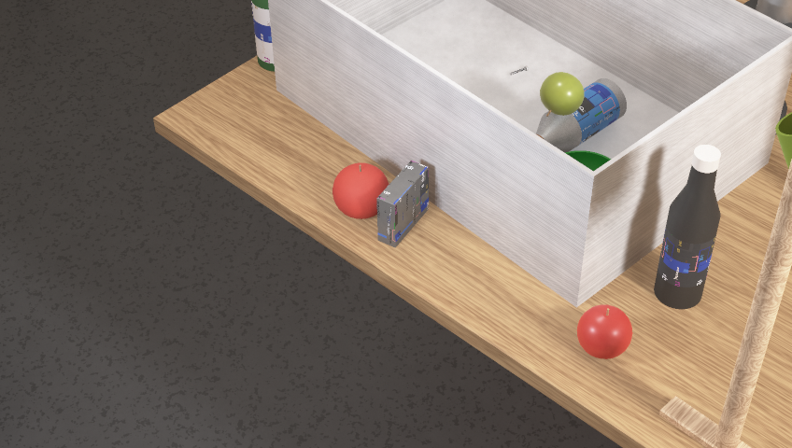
Measured from the camera, the point at x=612, y=137 is 1.81 m away.
From where the picture was taken, the box at x=403, y=203 is about 1.62 m away.
From the bottle at x=689, y=234 to the box at x=403, y=203 it is 0.37 m.
